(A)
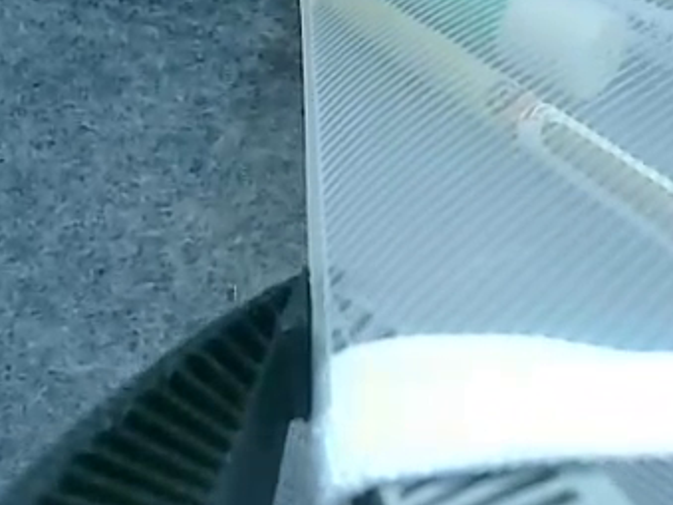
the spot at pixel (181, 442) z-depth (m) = 0.098
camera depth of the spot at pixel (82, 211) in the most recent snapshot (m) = 0.285
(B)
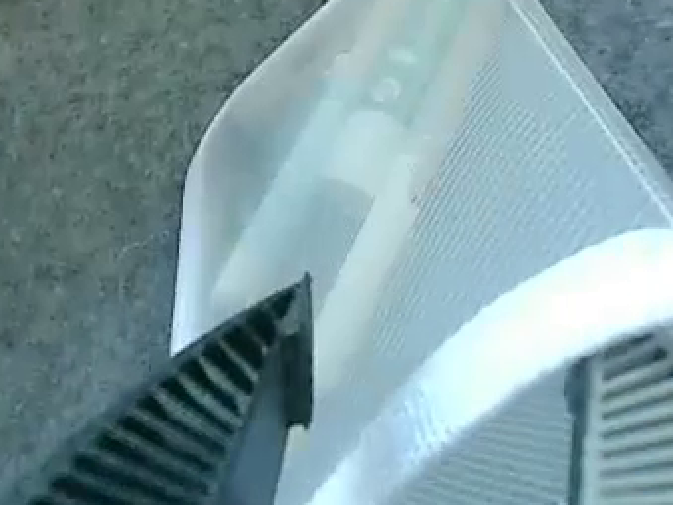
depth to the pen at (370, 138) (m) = 0.283
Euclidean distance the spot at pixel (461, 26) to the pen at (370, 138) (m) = 0.048
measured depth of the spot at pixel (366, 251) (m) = 0.277
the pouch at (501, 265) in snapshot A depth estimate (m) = 0.232
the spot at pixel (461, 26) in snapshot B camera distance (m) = 0.286
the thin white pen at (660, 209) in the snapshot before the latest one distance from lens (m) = 0.232
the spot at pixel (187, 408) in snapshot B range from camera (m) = 0.104
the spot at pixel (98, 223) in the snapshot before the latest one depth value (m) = 0.284
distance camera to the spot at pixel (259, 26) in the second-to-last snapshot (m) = 0.286
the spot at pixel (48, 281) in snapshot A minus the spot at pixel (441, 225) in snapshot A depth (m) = 0.052
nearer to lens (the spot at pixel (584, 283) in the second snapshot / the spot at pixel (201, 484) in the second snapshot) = spot at pixel (201, 484) in the second snapshot
